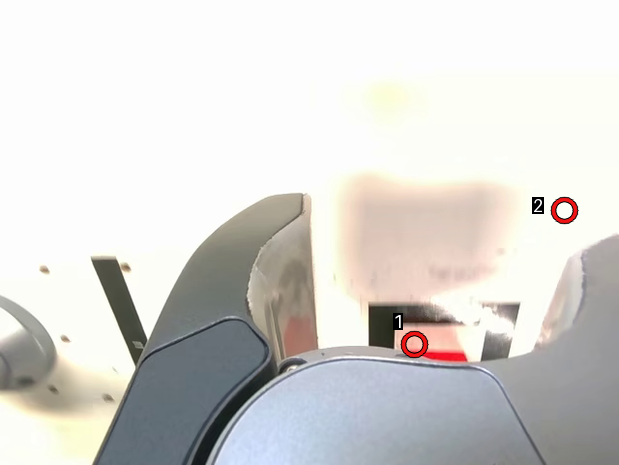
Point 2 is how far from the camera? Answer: around 21.2 centimetres
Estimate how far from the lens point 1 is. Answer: around 26.8 centimetres
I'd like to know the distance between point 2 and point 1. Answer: around 12.8 centimetres
